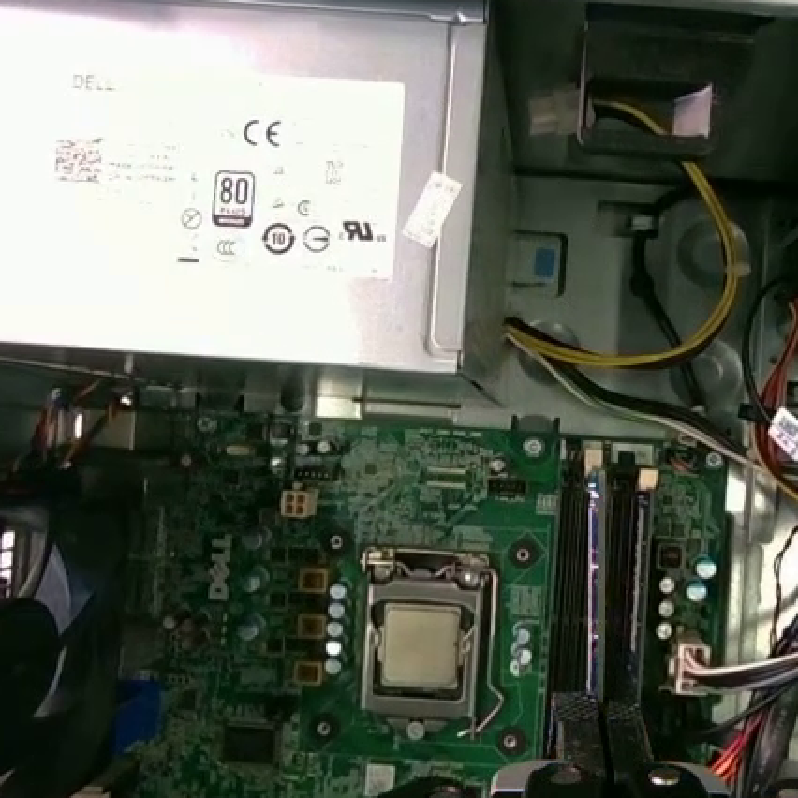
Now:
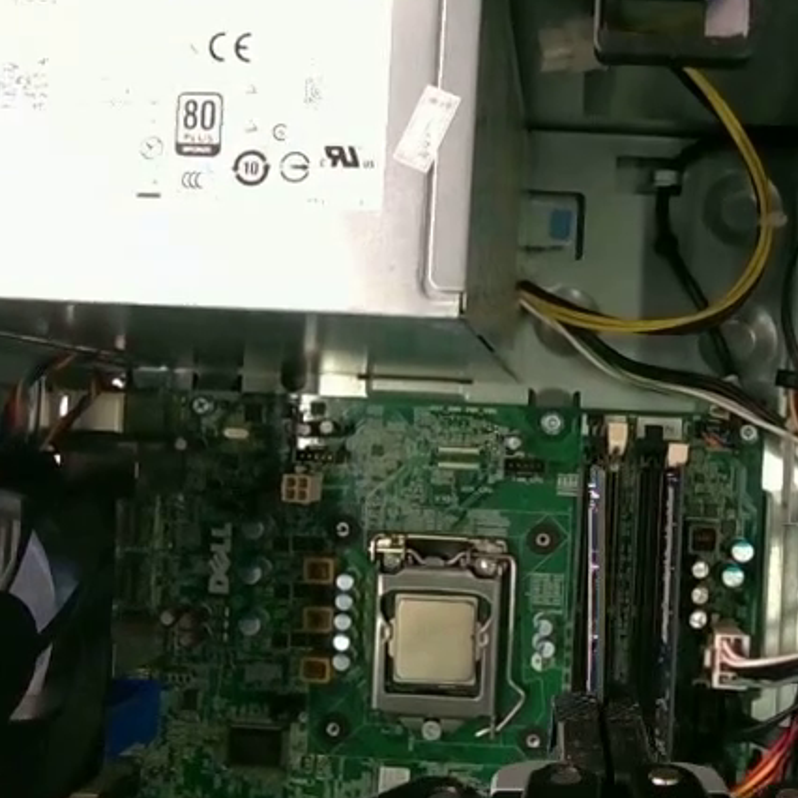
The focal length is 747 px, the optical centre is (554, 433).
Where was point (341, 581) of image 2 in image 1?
[334, 591]
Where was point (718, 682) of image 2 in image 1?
[681, 689]
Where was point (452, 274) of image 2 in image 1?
[451, 334]
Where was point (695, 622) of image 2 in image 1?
[662, 633]
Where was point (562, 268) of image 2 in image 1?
[546, 303]
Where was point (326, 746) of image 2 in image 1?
[317, 744]
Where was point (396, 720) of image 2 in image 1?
[383, 720]
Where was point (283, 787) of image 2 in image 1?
[276, 783]
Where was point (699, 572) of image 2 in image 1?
[666, 587]
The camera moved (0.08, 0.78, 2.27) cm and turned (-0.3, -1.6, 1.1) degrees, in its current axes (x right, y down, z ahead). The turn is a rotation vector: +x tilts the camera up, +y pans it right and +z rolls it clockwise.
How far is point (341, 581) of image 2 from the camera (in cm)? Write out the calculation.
Same point in image 1: (334, 591)
Lens distortion: small
With the camera's turn undone = (334, 591) rotated by (0.3, 1.6, -1.1) degrees = (360, 590)
Disparity in x = 360 − 341 = 19 px
Pixels from centre = 360 − 554 = -194 px
Depth = (focal length × move right − pixels from centre × move ahead) / disparity = (747 × 0.08 − (-194) × 2.27) / 19 = (59.76 − (-440.38)) / 19 = 500.14 / 19 = 26.3 cm
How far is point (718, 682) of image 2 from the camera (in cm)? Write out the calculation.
Same point in image 1: (681, 689)
Lens distortion: small
With the camera's turn undone = (681, 689) rotated by (0.3, 1.6, -1.1) degrees = (707, 683)
Disparity in x = 707 − 718 = -11 px
Pixels from centre = 707 − 554 = 153 px
Depth = (focal length × move right − pixels from centre × move ahead) / disparity = (747 × 0.08 − 153 × 2.27) / (-11) = (59.76 − 347.31) / (-11) = -287.55 / (-11) = 26.1 cm
